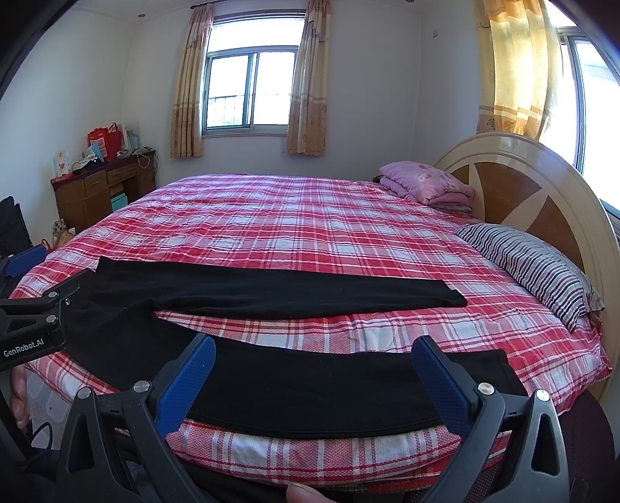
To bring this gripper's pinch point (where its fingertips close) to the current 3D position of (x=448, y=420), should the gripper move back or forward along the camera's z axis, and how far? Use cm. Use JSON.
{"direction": "back", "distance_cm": 5.9}

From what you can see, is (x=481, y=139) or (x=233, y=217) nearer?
(x=233, y=217)

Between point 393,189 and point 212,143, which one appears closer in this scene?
point 393,189

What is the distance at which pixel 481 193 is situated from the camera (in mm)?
1118

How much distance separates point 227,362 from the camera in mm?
300

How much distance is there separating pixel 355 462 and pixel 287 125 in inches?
101.90

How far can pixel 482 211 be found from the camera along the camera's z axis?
112.5 centimetres

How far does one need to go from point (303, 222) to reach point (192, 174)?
2143 mm

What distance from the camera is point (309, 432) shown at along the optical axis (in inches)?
8.89

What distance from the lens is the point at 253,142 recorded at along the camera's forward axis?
2150 mm

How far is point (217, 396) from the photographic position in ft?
0.831

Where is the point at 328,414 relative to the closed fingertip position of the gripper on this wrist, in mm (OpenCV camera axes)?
(18, 143, 117)

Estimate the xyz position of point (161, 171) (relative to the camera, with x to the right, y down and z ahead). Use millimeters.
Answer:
(-1749, -1094, 2197)

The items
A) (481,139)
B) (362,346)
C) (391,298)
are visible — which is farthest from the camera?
(481,139)

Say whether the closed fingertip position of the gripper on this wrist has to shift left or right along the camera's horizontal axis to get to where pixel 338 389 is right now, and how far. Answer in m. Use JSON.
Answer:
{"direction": "right", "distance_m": 0.034}

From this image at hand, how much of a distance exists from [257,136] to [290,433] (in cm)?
248.9

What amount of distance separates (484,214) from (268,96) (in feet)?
7.454

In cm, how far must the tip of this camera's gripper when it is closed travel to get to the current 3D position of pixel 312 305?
29.3

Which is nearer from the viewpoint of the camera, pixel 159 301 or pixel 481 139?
pixel 159 301

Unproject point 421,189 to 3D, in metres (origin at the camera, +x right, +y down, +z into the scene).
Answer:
(0.598, -0.419, 1.159)

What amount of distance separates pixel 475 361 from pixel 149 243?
828mm

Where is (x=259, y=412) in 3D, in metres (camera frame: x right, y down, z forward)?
(-0.065, 0.179, 0.245)

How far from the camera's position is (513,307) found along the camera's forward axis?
405 millimetres

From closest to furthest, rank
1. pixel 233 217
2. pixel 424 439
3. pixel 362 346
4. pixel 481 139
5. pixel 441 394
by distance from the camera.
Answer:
pixel 441 394 < pixel 424 439 < pixel 362 346 < pixel 233 217 < pixel 481 139

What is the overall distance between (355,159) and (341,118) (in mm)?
463

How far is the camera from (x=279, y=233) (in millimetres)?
707

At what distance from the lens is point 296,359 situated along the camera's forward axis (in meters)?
0.321
